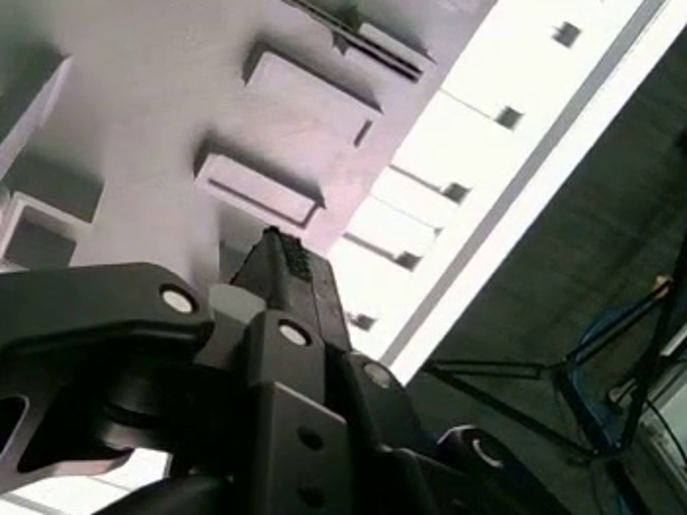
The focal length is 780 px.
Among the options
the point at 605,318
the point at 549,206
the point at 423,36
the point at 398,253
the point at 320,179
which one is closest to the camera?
the point at 423,36

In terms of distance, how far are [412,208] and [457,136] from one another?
0.038 metres

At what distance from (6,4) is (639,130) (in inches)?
44.33

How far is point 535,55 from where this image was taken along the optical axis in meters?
0.350

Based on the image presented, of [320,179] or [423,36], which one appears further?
[320,179]

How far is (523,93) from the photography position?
0.357m

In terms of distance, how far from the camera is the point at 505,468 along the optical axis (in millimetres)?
123

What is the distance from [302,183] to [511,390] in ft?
3.746

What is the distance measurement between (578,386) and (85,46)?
46.43 inches

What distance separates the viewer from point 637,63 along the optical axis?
35.7 centimetres

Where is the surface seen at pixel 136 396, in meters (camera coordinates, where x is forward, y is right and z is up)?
(0.108, -0.030, -0.020)

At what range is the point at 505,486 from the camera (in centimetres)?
11.7

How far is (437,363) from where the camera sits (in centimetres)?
133.4

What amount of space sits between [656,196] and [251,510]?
1349 mm

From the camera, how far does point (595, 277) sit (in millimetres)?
1384

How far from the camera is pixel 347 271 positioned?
0.386 meters

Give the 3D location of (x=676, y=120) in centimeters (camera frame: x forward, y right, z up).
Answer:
(126.7, 49.4, 20.2)

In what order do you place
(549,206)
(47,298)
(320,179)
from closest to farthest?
(47,298), (320,179), (549,206)

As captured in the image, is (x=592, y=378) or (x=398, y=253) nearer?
(x=398, y=253)

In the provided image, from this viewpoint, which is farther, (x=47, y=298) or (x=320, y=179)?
(x=320, y=179)

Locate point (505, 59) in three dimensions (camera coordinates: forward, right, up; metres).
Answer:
(0.348, 0.067, 0.083)

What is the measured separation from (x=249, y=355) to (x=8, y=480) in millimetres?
38

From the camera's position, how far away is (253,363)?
0.110 m
